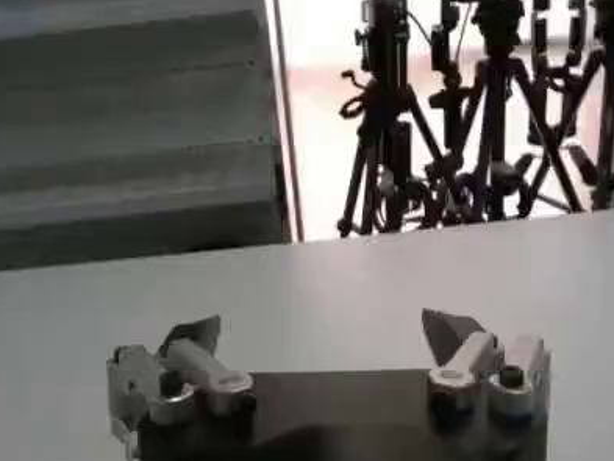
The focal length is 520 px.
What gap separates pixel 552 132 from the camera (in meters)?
1.31

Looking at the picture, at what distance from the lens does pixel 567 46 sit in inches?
51.51

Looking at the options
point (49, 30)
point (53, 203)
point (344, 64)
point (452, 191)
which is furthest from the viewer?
point (344, 64)

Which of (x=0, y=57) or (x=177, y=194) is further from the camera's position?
(x=0, y=57)

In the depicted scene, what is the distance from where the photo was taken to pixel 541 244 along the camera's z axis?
514 mm

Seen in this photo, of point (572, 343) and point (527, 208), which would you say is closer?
point (572, 343)

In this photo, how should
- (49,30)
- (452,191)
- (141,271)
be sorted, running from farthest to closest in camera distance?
(452,191)
(49,30)
(141,271)

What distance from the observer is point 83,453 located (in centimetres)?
31.3

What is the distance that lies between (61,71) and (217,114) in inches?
16.14

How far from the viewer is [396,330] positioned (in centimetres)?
40.1

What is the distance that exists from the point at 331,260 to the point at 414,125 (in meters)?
0.78

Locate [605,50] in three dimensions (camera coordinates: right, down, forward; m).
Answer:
(0.683, -0.410, 1.156)

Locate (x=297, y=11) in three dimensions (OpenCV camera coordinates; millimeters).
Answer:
(-24, -565, 1321)

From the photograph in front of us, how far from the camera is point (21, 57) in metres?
1.30

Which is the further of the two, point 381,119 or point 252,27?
point 252,27

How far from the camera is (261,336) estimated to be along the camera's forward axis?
409 millimetres

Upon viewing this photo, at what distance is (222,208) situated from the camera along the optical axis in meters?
1.40

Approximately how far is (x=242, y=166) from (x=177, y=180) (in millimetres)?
151

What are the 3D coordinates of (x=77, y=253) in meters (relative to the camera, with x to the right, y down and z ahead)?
(-0.637, 0.064, 1.439)

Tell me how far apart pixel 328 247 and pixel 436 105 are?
663 millimetres

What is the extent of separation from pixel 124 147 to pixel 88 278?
91.6 centimetres

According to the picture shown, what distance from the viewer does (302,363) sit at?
14.72 inches

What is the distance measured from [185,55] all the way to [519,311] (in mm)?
1136
